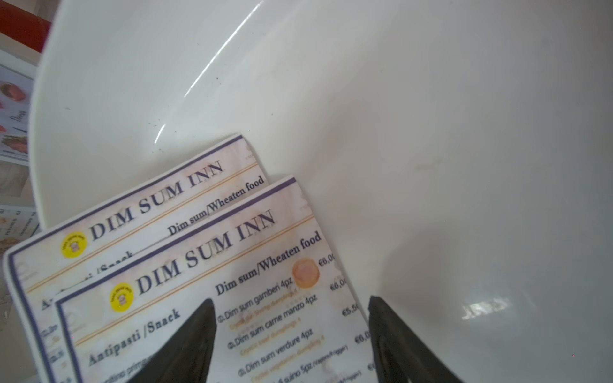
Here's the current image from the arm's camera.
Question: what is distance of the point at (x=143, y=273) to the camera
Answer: 11.5cm

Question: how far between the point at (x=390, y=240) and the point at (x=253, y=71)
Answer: 12.1cm

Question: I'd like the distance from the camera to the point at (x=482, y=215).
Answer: 8.8cm

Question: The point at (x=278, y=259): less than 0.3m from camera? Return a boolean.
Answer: True

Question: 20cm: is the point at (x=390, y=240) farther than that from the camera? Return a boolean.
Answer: False

